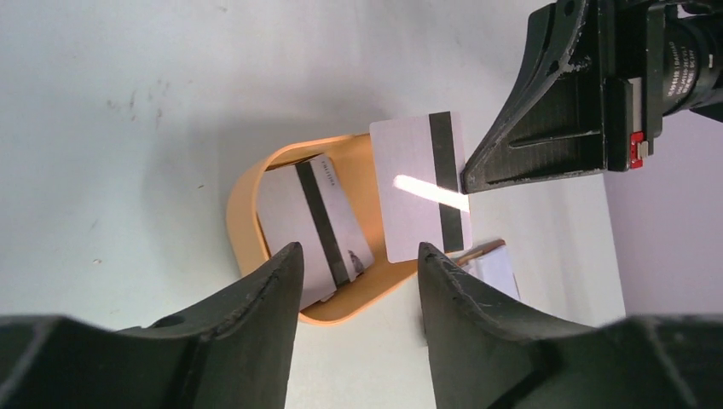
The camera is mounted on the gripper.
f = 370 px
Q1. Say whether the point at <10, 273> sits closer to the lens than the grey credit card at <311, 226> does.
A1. Yes

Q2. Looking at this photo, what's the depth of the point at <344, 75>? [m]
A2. 0.291 m

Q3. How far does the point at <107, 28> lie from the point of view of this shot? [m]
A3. 0.184 m

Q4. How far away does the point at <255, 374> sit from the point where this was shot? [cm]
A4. 8.0 cm

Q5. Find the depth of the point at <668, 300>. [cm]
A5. 69.5 cm

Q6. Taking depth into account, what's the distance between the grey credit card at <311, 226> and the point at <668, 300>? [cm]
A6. 78.9 cm

